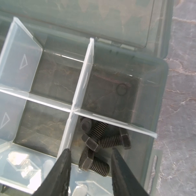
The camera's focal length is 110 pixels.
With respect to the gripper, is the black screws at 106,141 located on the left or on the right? Right
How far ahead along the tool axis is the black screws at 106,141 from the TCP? Approx. 2.9cm
